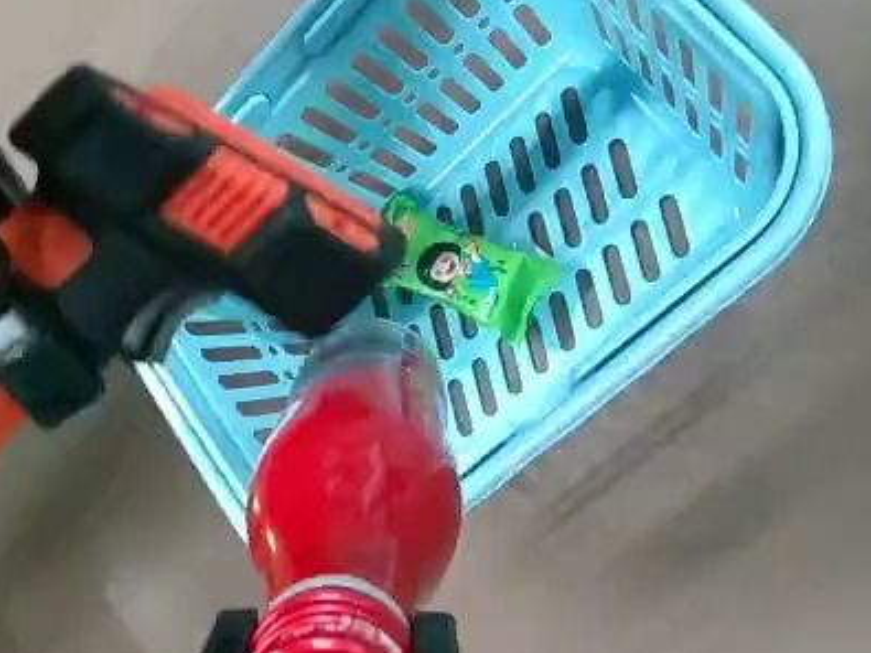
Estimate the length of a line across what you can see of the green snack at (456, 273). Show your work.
Real size ≈ 4.3 cm
Opposite edges: (444, 300), (475, 237)
Apparent size = √((475 − 444)² + (300 − 237)²) = 70 px
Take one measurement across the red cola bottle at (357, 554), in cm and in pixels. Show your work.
Real size ≈ 4.2 cm
Opposite edges: (252, 554), (450, 554)
Apparent size = 450 − 252 = 198 px
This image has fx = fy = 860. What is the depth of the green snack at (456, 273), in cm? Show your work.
Distance = focal length × real size / apparent size = 860 × 4.3 / 70 = 52.8 cm
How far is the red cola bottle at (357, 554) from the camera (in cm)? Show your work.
Distance = focal length × real size / apparent size = 860 × 4.2 / 198 = 18.2 cm
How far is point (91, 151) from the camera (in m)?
0.21
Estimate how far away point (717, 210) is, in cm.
49.2
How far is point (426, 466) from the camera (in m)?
0.19
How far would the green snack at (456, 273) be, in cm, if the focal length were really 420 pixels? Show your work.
Distance = focal length × real size / apparent size = 420 × 4.3 / 70 = 25.8 cm
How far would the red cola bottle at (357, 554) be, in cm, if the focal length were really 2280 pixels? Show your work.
Distance = focal length × real size / apparent size = 2280 × 4.2 / 198 = 48.4 cm
